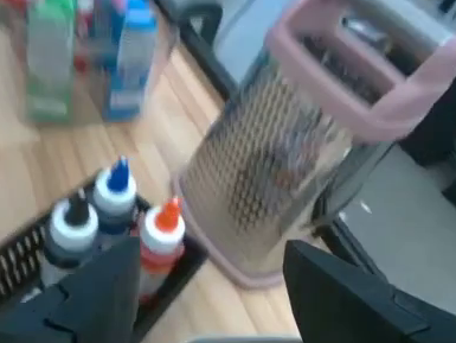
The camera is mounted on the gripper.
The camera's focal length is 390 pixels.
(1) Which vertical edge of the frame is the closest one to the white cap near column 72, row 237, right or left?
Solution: left
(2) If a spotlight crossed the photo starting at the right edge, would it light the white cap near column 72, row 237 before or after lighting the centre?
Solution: after
